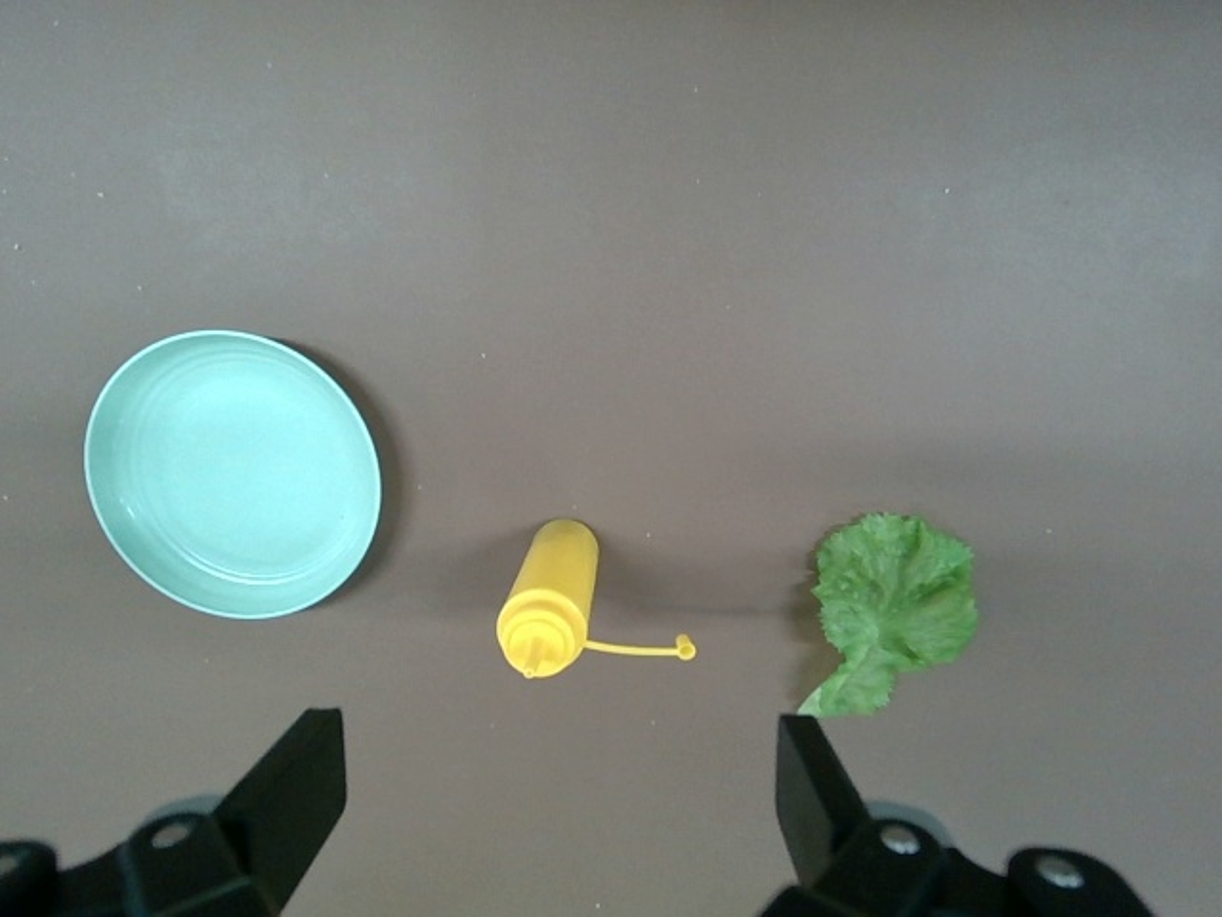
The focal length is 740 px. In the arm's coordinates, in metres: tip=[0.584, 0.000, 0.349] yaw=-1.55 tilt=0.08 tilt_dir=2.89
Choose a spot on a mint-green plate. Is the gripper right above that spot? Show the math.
Mint-green plate: at (235, 482)
Where the gripper would land: (605, 453)
Gap right in the picture ≈ -0.255 m
Gap up in the picture ≈ -0.017 m
Picture right, in the arm's axes = (cos(yaw), sin(yaw)) = (cos(-1.55), sin(-1.55)) = (0.021, -1.000)
Picture up, in the arm's axes = (-sin(yaw), cos(yaw)) = (1.000, 0.021)
Move = gap right * picture right + gap up * picture up = -0.255 * (0.021, -1.000) + (-0.017) * (1.000, 0.021) = (-0.022, 0.255) m
New position = tip + move = (0.584, 0.000) + (-0.022, 0.255) = (0.562, 0.255) m
Distance to move = sqrt((-0.022)^2 + 0.255^2) = 0.256 m
Lined up (within 0.02 m)? 0.256 >= 0.02, so no
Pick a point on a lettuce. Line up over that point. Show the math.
Lettuce: at (892, 591)
Where the gripper would land: (605, 453)
Gap right in the picture ≈ 0.200 m
Gap up in the picture ≈ -0.100 m
Picture right, in the arm's axes = (cos(yaw), sin(yaw)) = (cos(-1.55), sin(-1.55)) = (0.021, -1.000)
Picture up, in the arm's axes = (-sin(yaw), cos(yaw)) = (1.000, 0.021)
Move = gap right * picture right + gap up * picture up = 0.200 * (0.021, -1.000) + (-0.100) * (1.000, 0.021) = (-0.096, -0.202) m
New position = tip + move = (0.584, 0.000) + (-0.096, -0.202) = (0.488, -0.202) m
Distance to move = sqrt((-0.096)^2 + (-0.202)^2) = 0.224 m
Already lined up (within 0.02 m)? 0.224 >= 0.02, so no
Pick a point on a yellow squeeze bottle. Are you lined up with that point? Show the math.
Yellow squeeze bottle: at (545, 616)
Where the gripper would land: (605, 453)
Gap right in the picture ≈ -0.028 m
Gap up in the picture ≈ -0.057 m
Picture right, in the arm's axes = (cos(yaw), sin(yaw)) = (cos(-1.55), sin(-1.55)) = (0.021, -1.000)
Picture up, in the arm's axes = (-sin(yaw), cos(yaw)) = (1.000, 0.021)
Move = gap right * picture right + gap up * picture up = -0.028 * (0.021, -1.000) + (-0.057) * (1.000, 0.021) = (-0.058, 0.027) m
New position = tip + move = (0.584, 0.000) + (-0.058, 0.027) = (0.526, 0.027) m
Distance to move = sqrt((-0.058)^2 + 0.027^2) = 0.064 m
Lined up (within 0.02 m)? 0.064 >= 0.02, so no
